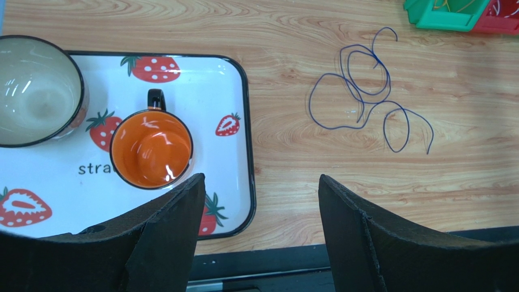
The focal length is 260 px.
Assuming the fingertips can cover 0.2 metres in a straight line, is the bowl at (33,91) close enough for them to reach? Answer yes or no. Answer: no
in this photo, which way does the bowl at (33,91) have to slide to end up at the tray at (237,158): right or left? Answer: right
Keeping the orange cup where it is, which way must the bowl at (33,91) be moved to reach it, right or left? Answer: right
